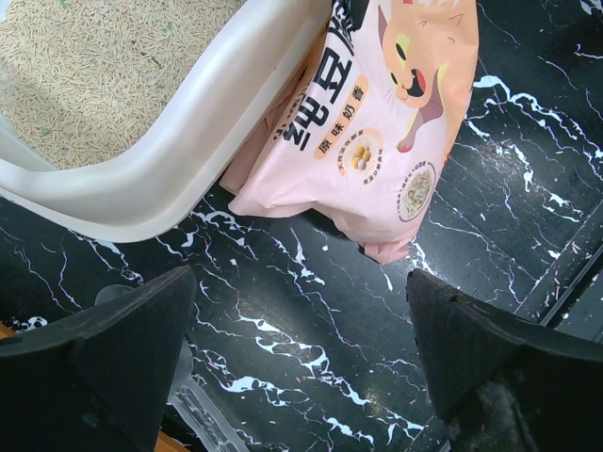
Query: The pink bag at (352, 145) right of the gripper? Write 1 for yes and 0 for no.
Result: 1
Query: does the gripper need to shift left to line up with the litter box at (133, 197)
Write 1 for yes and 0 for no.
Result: 1
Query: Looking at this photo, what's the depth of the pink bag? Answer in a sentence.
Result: The estimated depth of the pink bag from the camera is 23.4cm.
